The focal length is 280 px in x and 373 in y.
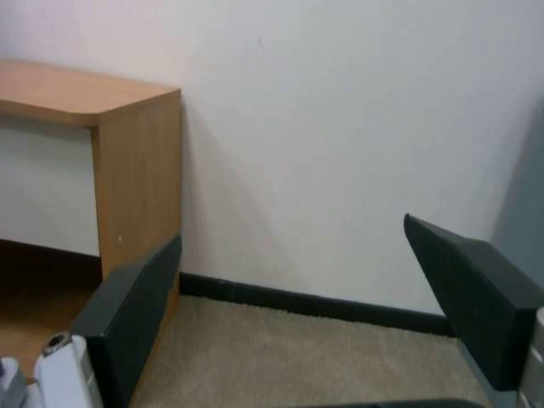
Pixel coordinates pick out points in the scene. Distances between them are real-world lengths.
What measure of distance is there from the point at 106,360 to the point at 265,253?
2.308ft

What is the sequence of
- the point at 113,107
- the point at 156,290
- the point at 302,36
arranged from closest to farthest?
the point at 156,290
the point at 113,107
the point at 302,36

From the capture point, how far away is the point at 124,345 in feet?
0.269

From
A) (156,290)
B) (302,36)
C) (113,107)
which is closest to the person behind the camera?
(156,290)

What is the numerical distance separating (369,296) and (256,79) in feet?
1.809

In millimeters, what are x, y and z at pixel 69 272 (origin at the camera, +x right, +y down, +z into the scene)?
(-516, 136, 691)

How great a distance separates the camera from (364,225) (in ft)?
2.431

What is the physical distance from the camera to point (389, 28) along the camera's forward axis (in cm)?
61.1

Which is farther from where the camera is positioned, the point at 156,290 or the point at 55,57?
the point at 55,57

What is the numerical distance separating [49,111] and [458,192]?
840 millimetres

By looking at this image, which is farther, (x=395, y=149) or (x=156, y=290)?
(x=395, y=149)

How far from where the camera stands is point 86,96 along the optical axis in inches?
16.37

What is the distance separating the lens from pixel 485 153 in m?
0.676

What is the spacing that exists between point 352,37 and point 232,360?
63.5cm

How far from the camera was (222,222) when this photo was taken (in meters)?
0.752

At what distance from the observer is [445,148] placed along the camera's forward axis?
678 millimetres

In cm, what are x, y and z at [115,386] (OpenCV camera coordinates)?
(-4.5, 3.9, 7.7)

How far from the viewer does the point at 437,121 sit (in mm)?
661

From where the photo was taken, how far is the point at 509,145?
2.197ft

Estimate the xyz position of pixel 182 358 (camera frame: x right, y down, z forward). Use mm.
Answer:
(-216, 280, 651)

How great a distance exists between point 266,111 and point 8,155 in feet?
1.540

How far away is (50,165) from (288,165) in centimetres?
47.7

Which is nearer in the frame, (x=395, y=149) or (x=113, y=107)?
(x=113, y=107)
